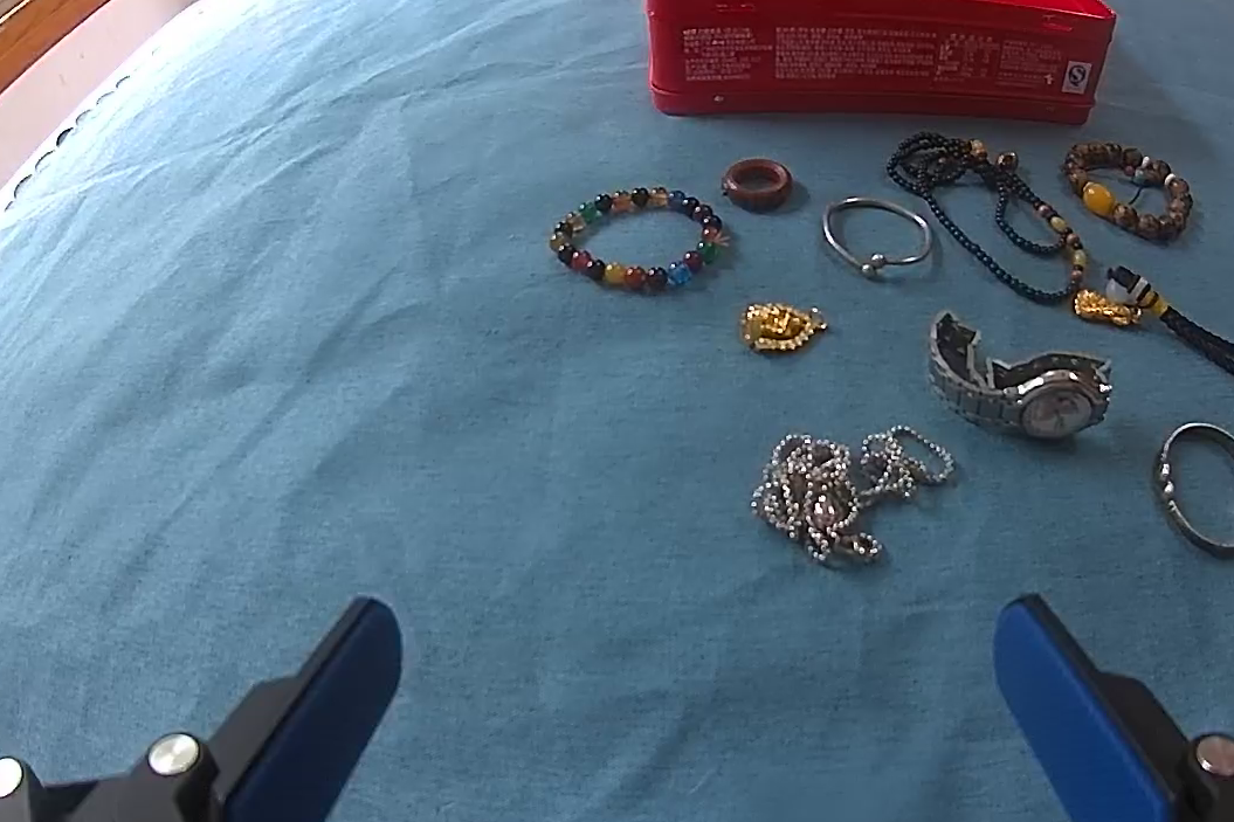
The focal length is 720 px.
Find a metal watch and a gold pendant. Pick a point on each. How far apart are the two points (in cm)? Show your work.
Metal watch: pixel (1048, 396), depth ≈ 21.1 cm
Gold pendant: pixel (769, 329), depth ≈ 25.1 cm
Difference across the image ≈ 9.0 cm
Depth difference = 25.1 - 21.1 = 4.0 cm
Total distance = √(difference across the image² + depth difference²) = √(9.0² + 4.0²) = 9.8 cm
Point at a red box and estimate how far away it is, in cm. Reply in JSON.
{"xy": [783, 1], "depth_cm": 29.8}
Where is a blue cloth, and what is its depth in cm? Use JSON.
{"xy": [697, 819], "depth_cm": 16.2}
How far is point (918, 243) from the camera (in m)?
0.283
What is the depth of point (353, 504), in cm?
21.9
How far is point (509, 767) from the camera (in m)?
0.171
